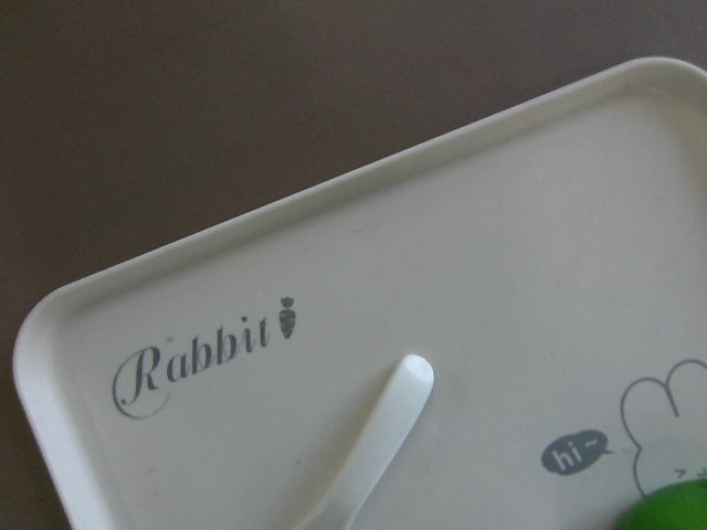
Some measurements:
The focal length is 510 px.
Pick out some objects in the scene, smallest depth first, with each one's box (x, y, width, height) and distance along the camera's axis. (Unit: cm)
white plastic tray: [14, 59, 693, 471]; 21.2 cm
white plastic spoon: [293, 354, 141, 176]; 21.3 cm

